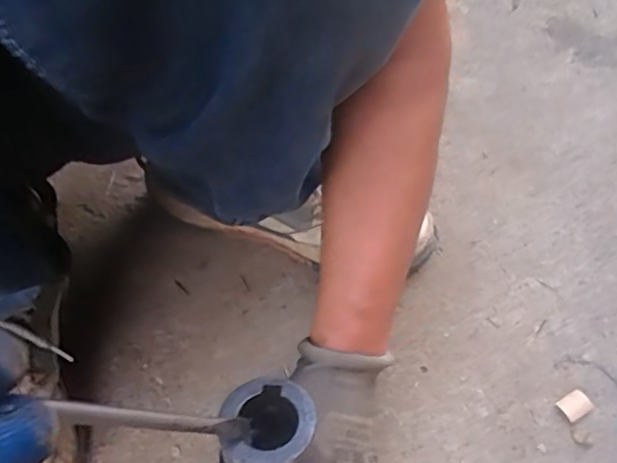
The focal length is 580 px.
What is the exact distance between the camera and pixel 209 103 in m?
0.224

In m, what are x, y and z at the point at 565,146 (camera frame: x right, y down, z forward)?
(0.296, -0.099, 0.638)

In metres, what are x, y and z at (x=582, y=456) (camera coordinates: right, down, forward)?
(0.214, 0.176, 0.408)

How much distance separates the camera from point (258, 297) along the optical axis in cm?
54.8

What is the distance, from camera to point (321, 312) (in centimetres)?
39.7

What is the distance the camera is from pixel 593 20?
0.797 metres

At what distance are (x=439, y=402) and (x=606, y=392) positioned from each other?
141 millimetres

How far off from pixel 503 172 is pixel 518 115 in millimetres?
103

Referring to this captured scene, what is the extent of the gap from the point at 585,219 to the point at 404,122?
0.295m

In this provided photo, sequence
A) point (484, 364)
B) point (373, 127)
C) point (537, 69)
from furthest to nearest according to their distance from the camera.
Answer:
1. point (537, 69)
2. point (484, 364)
3. point (373, 127)

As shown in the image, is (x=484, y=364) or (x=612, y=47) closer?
(x=484, y=364)

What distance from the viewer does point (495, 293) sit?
0.519 meters

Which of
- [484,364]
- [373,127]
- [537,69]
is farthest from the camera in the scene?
[537,69]

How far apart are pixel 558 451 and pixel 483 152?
1.154ft

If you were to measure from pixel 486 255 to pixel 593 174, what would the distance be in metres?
0.175

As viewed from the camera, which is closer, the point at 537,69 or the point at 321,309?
the point at 321,309

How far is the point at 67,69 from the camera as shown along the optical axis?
19.4 centimetres

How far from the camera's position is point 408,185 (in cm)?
38.6

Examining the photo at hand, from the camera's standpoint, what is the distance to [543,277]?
1.718 ft

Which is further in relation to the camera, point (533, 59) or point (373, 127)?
point (533, 59)

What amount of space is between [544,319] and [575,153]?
9.21 inches

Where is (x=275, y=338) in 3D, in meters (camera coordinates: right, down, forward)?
(-0.027, 0.096, 0.517)

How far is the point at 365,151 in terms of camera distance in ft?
1.262
